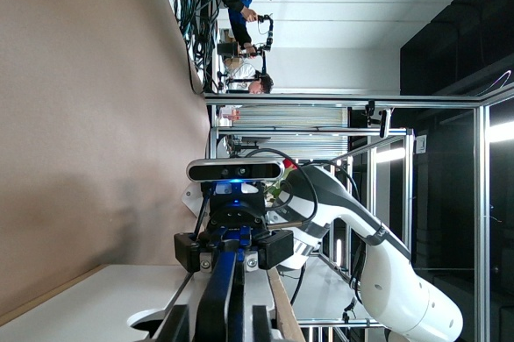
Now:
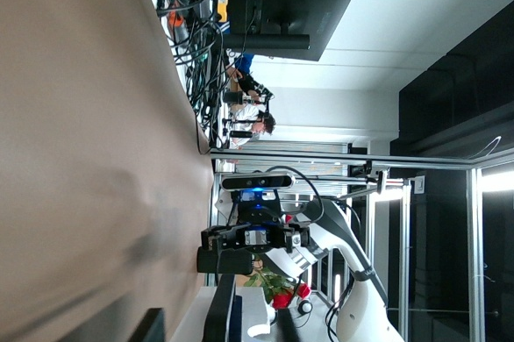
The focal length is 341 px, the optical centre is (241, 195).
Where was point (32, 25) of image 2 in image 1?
out of view
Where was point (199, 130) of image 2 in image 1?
[191, 66]
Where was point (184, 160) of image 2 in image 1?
[176, 89]
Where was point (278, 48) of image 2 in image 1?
out of view
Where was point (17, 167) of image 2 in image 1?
out of view
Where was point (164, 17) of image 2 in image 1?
out of view
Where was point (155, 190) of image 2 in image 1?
[142, 100]
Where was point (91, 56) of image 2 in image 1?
out of view
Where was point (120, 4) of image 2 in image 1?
out of view
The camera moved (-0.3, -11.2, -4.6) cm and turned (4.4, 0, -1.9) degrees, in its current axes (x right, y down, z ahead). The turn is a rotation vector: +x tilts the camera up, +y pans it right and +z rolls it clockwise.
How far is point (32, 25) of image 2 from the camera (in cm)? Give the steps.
Same point in image 1: out of view, so can't triangulate
Depth by eye ≈ 25.2 cm
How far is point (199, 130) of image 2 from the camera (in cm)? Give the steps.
Same point in image 1: (191, 66)
Lens distortion: small
With the camera's turn undone = (191, 66) rotated by (-4.4, 0, 1.9) degrees = (196, 94)
Parallax in y = 94 - 130 = -36 px
Pixels from centre = 94 - 195 = -101 px
Depth = (focal length × move down - pixels from centre × move ahead) / parallax = (341 × (-11.2) - (-101) × (-4.6)) / (-36) = (-3819.2 - 464.6) / (-36) = -4283.8 / (-36) = 119.0 cm
